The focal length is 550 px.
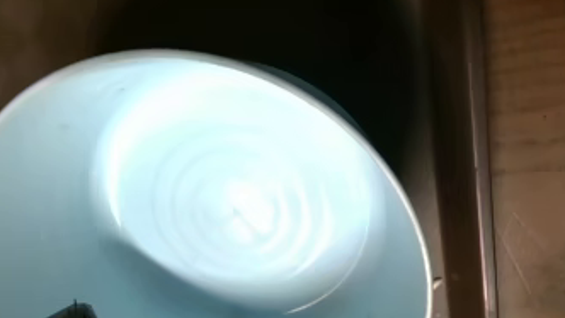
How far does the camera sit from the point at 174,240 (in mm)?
191

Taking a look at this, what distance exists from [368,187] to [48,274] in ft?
0.316

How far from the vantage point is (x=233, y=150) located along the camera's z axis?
0.575 ft

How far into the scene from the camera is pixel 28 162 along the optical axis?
0.499ft

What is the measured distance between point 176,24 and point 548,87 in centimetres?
11.1

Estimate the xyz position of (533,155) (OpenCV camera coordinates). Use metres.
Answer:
(0.077, -0.001, 0.161)

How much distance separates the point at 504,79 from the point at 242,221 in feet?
0.307

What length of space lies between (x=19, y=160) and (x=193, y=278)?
0.070 metres

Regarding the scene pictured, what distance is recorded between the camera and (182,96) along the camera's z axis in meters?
0.172

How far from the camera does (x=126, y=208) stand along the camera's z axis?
7.46 inches

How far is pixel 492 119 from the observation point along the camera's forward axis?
160 millimetres

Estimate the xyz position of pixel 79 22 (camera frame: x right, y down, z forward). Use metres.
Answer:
(-0.059, -0.041, 0.173)

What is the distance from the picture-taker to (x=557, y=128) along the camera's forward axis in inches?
6.16

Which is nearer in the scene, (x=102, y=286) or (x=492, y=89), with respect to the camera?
(x=492, y=89)

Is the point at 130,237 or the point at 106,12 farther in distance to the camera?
the point at 130,237

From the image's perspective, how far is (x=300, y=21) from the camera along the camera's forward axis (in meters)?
0.159

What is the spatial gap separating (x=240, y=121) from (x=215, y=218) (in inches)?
1.38

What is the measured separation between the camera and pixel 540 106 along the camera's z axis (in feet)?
0.509

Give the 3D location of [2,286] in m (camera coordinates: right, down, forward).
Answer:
(-0.074, 0.034, 0.160)

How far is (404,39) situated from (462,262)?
0.076 meters

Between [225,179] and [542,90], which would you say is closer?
[542,90]
